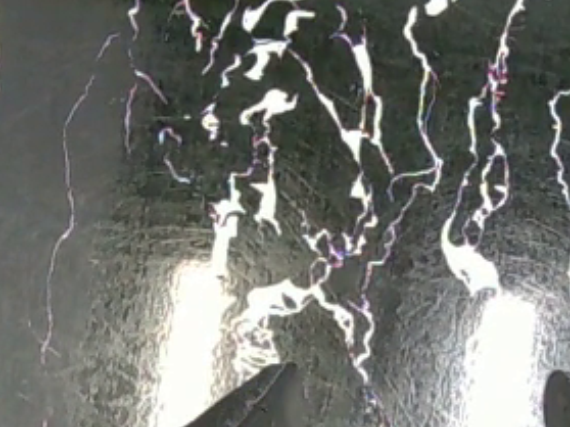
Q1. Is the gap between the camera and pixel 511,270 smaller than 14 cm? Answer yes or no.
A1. No.

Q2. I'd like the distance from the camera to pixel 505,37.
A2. Seen from the camera, pixel 505,37 lies at a depth of 32.4 cm.

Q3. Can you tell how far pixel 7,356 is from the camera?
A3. In this image, the depth of pixel 7,356 is roughly 32.9 cm.

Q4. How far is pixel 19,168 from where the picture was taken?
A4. The distance between the lens and pixel 19,168 is 33.4 cm.

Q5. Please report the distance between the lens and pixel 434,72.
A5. The distance from the camera to pixel 434,72 comes out to 32.5 cm.

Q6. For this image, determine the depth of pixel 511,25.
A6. The camera sees pixel 511,25 at a depth of 32.4 cm.

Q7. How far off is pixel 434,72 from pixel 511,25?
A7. The direct distance between pixel 511,25 and pixel 434,72 works out to 3.8 cm.

